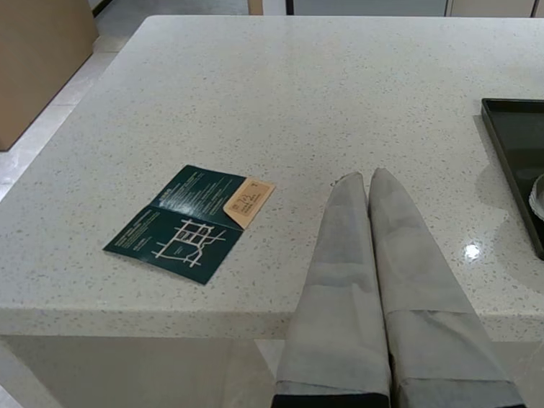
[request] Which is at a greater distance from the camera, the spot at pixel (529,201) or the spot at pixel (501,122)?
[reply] the spot at pixel (501,122)
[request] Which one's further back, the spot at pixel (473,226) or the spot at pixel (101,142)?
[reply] the spot at pixel (101,142)
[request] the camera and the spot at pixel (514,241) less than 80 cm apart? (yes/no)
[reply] yes
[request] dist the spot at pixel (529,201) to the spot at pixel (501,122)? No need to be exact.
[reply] 15 cm
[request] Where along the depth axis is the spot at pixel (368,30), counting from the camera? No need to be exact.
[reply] 73 cm
